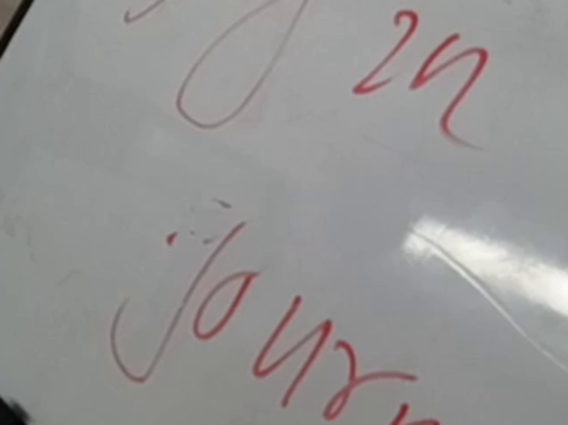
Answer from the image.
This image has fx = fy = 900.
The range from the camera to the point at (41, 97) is 39.6 centimetres.
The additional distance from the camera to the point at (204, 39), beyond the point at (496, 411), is 7.3 centimetres.
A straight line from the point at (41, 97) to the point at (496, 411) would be 24.0 centimetres long.
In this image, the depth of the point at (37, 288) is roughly 38.3 centimetres.
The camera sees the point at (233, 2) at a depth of 35.6 centimetres.
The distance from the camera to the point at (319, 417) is 31.5 centimetres.
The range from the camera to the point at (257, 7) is 35.0 centimetres.
